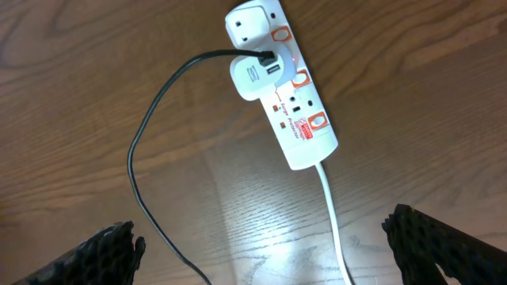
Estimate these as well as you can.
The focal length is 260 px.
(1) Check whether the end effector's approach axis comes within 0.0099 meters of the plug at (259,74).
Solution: No
